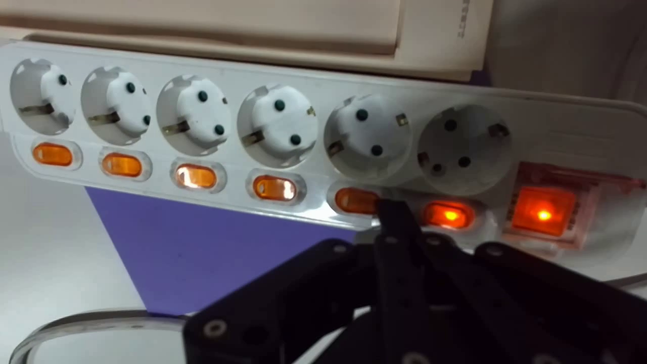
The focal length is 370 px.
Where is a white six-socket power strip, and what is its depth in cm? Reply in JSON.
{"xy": [556, 126], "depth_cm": 15.8}
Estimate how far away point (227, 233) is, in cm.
24.5
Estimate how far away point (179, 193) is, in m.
0.20
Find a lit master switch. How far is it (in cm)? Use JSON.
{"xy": [544, 211], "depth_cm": 17.0}
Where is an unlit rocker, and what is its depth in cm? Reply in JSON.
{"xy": [354, 200], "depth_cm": 18.4}
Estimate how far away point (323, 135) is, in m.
0.17
